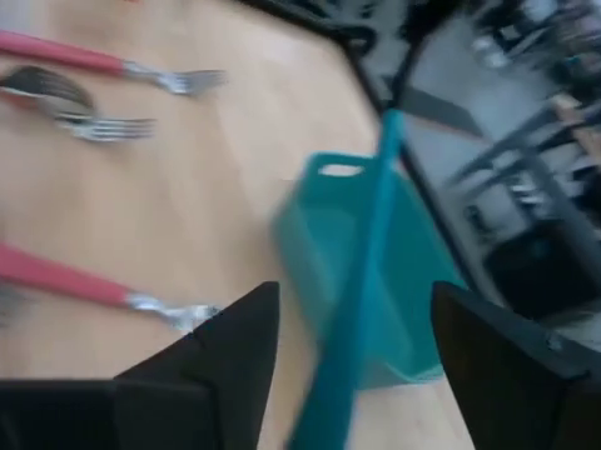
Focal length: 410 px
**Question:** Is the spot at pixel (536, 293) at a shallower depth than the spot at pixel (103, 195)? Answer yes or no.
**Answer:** No.

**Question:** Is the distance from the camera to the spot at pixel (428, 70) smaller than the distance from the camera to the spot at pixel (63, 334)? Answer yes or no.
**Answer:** No.

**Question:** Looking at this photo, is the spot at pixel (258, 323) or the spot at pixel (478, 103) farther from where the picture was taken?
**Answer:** The spot at pixel (478, 103).

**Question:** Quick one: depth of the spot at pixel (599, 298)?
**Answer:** 1.97 m.

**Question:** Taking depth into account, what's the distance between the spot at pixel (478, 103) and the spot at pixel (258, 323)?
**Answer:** 4.49 m.

